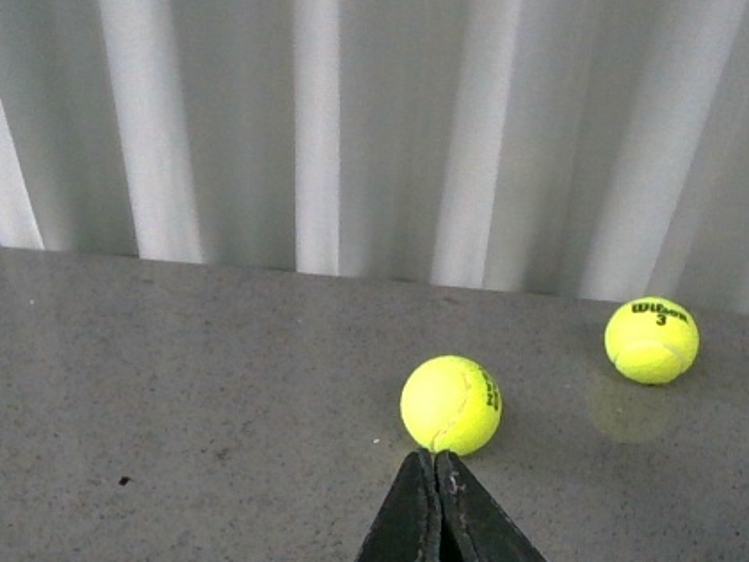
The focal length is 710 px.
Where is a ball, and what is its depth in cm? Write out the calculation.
Pixel: (449, 402)
Edge pixels: (400, 396), (502, 413)
Apparent size = √((502 - 400)² + (413 - 396)²) = 103 px
Real size ≈ 6.7 cm
Depth = focal length × real size / apparent size = 710 × 6.7 / 103 = 46.2 cm
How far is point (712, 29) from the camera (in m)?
0.530
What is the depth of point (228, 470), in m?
0.461
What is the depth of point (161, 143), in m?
0.619
